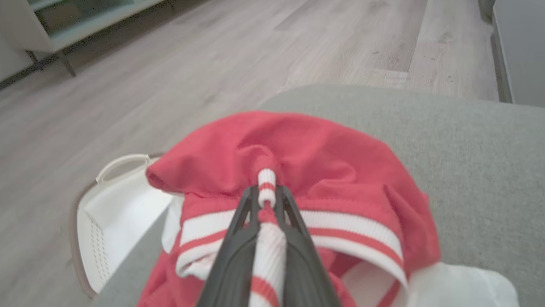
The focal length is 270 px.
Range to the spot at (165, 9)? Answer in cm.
206.1
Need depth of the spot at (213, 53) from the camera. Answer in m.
1.353
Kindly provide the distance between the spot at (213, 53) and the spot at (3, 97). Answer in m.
1.086
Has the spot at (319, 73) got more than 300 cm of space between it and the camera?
No.
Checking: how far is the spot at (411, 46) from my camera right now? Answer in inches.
47.3
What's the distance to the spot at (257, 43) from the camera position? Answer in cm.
139.7
